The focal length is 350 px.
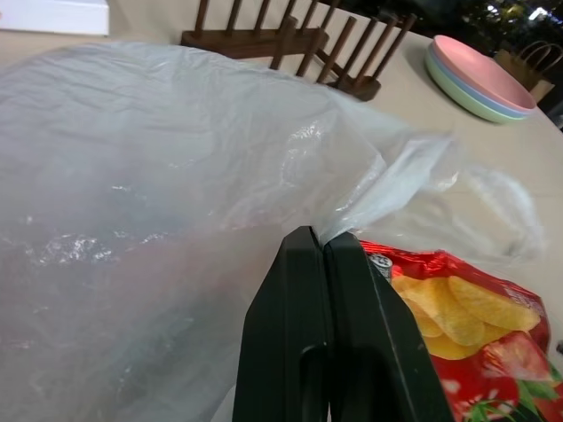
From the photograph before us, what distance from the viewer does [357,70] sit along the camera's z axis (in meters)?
0.458

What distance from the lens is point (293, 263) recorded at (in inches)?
2.91

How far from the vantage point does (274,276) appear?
0.237ft

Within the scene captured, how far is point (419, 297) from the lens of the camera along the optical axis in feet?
0.620

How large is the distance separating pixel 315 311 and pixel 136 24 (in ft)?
1.184

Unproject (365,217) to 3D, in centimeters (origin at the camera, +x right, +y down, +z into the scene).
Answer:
(3.2, 0.2, 13.2)

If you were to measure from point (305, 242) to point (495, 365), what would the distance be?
15.7 cm

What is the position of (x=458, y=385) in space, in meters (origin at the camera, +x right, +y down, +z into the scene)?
(0.088, 0.087, 0.171)

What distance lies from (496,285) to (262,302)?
189mm

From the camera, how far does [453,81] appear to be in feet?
1.638

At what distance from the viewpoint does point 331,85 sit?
1.290 feet

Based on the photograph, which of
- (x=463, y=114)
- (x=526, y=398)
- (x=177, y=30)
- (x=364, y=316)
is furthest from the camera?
(x=463, y=114)

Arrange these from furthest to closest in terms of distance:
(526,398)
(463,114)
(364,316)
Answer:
(463,114), (526,398), (364,316)

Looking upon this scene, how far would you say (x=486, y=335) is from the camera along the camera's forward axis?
0.607 ft

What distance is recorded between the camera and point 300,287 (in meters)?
0.068

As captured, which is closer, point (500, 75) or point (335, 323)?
point (335, 323)

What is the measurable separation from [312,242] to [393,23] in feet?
1.313

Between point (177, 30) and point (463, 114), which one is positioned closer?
point (177, 30)

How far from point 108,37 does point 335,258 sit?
0.319 meters

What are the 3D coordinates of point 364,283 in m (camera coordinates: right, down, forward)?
(0.016, 0.014, 0.069)

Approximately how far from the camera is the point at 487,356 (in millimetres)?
179

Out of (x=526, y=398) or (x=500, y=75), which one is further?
(x=500, y=75)

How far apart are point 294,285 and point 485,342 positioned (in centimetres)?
16.6
